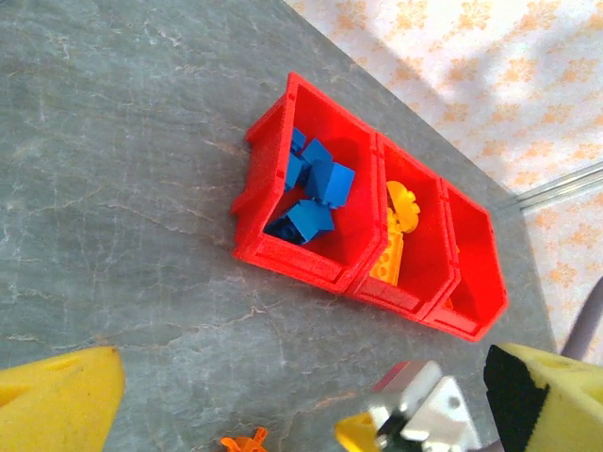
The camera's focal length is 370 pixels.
<question>I'd like the distance from the camera to the containers seen at (292, 259).</question>
<answer>approx. 13 inches</answer>
